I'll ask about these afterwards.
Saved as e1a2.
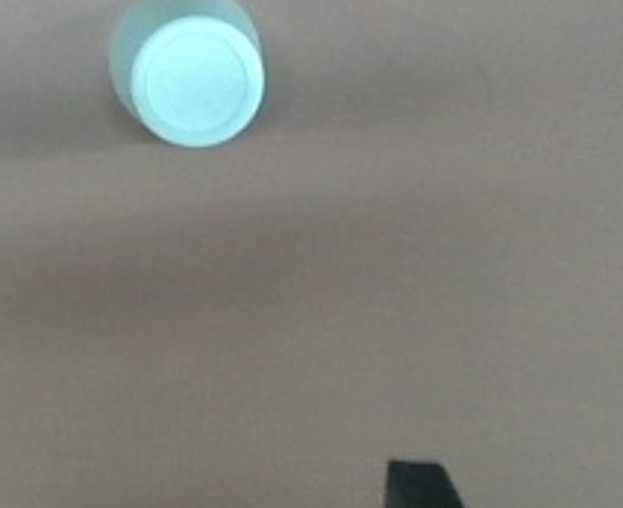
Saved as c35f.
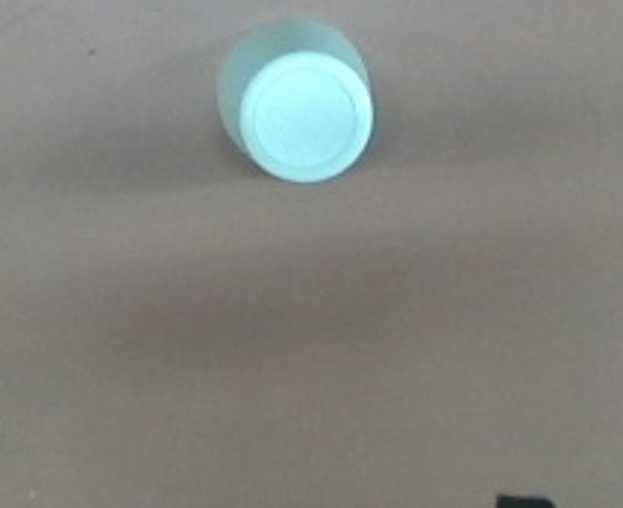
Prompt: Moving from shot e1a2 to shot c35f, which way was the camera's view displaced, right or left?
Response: left

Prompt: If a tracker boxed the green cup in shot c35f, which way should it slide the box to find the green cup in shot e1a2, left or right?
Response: left

